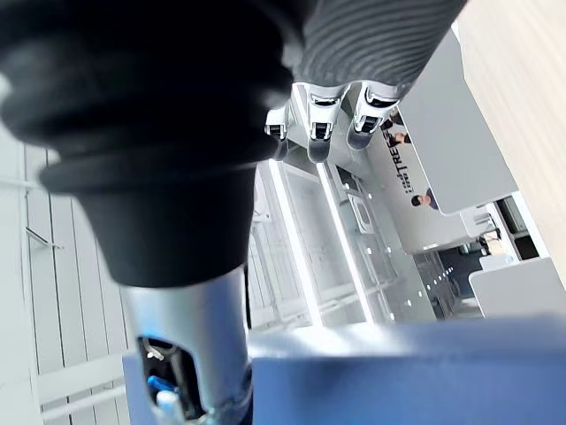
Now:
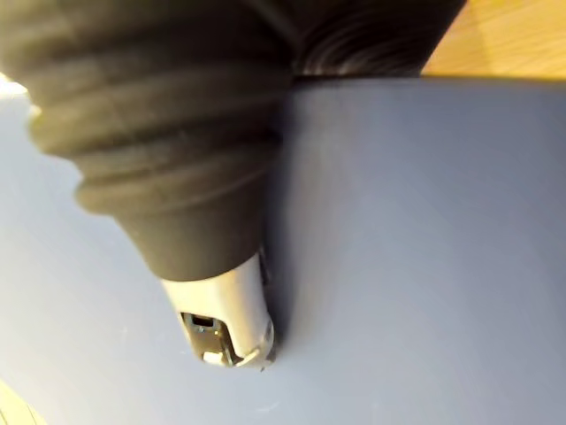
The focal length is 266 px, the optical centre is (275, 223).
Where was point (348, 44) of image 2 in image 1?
out of view
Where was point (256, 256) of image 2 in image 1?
on the gripper
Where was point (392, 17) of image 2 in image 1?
out of view
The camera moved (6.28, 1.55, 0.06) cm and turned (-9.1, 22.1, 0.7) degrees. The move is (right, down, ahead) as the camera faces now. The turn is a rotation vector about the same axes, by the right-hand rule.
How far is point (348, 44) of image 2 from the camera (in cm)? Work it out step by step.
Match in image 1: out of view, so can't triangulate
Depth ≈ 12.5 cm
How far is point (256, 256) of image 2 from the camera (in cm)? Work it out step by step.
Match in image 1: it moves with the camera, so can't triangulate
Depth ≈ 8.4 cm
